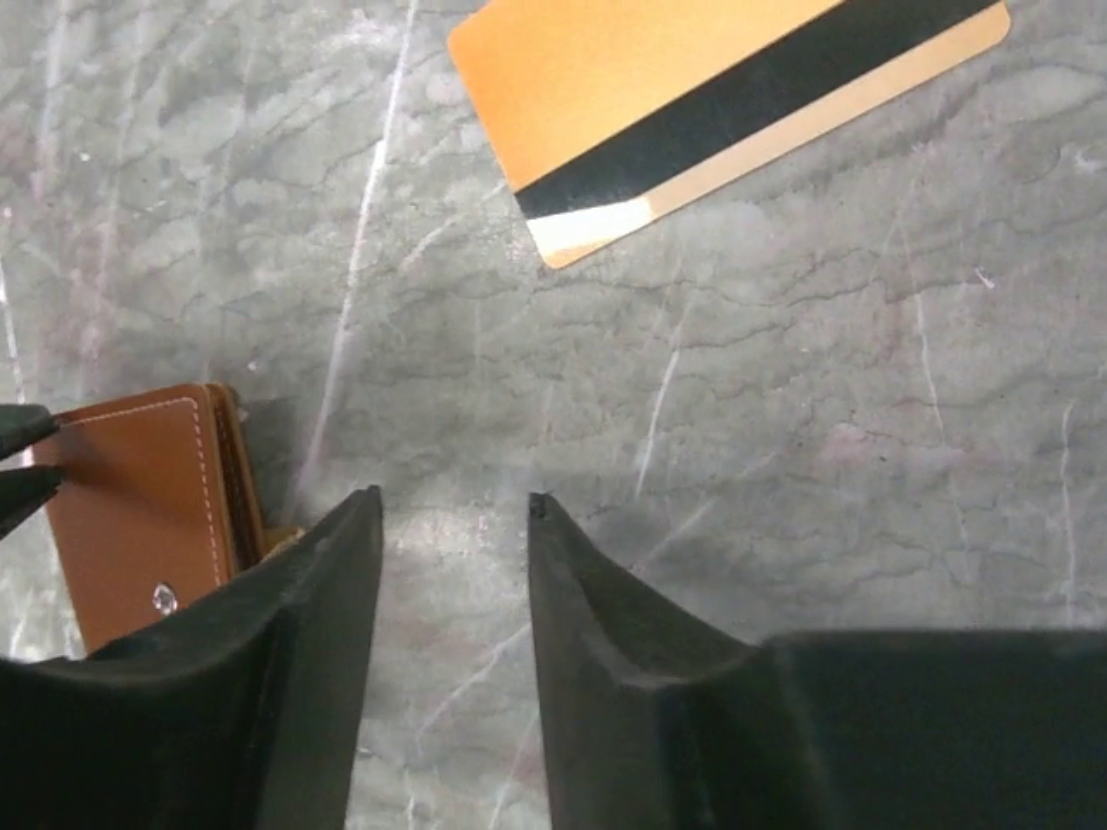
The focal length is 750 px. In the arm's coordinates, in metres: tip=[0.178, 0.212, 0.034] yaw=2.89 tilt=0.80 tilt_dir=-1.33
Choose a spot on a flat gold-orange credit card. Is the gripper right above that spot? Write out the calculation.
Flat gold-orange credit card: at (701, 104)
Going straight down, the gripper lands at: (497, 478)
Error right in the picture: about 0.040 m
Error up in the picture: about 0.075 m
Picture right, in the arm's axes = (cos(yaw), sin(yaw)) = (cos(2.89), sin(2.89)) = (-0.969, 0.249)
Picture up, in the arm's axes = (-sin(yaw), cos(yaw)) = (-0.249, -0.969)
Move = error right * picture right + error up * picture up = 0.040 * (-0.969, 0.249) + 0.075 * (-0.249, -0.969) = (-0.057, -0.063) m
Goal = tip + move = (0.178, 0.212) + (-0.057, -0.063) = (0.121, 0.149) m
Distance to move = sqrt((-0.057)^2 + (-0.063)^2) = 0.085 m
Lined up (within 0.02 m)? 0.085 >= 0.02, so no
